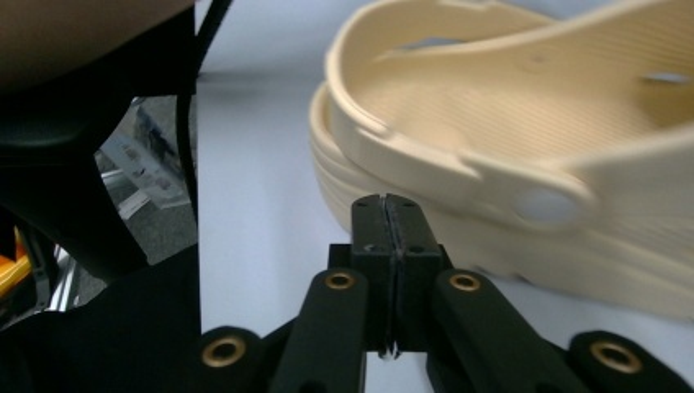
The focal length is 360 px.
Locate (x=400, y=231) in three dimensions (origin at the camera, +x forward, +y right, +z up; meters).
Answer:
(0.086, 0.013, -0.008)

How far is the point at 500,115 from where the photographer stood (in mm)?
205

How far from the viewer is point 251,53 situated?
0.930 ft

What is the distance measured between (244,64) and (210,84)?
0.101 ft

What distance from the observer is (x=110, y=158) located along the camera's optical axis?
0.950 metres

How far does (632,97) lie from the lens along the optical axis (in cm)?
19.0

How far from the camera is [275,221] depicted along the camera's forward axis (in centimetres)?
18.6

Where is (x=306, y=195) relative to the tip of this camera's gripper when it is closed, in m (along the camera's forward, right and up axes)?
(0.080, -0.030, 0.009)

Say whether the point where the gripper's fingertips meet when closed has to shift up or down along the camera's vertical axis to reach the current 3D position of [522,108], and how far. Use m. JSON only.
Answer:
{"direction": "up", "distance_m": 0.060}

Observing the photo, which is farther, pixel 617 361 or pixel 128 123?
pixel 128 123

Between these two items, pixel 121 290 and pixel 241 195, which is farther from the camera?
pixel 121 290

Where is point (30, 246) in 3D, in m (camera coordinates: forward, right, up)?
(0.981, -0.877, -0.135)

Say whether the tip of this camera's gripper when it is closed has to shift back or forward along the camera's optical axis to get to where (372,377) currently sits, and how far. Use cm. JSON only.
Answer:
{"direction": "forward", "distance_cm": 2.5}

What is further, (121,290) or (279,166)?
(121,290)

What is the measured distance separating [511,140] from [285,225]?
0.131 m

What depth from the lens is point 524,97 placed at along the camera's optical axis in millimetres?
208

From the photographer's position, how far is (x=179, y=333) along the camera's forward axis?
23.5 centimetres

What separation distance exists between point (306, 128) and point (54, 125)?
156mm

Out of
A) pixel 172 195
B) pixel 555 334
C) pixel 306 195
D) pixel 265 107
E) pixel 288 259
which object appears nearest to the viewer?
pixel 555 334

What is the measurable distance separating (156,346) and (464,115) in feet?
0.801

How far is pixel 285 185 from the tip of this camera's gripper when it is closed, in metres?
0.098

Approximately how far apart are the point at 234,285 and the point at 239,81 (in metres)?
0.162

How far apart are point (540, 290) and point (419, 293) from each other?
0.322ft

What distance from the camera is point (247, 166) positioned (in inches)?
8.36

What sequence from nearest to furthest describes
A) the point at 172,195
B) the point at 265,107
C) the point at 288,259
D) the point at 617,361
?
the point at 617,361 < the point at 288,259 < the point at 265,107 < the point at 172,195

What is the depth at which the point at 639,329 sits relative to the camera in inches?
5.26

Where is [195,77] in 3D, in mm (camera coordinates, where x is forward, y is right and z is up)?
(276, -117, 94)
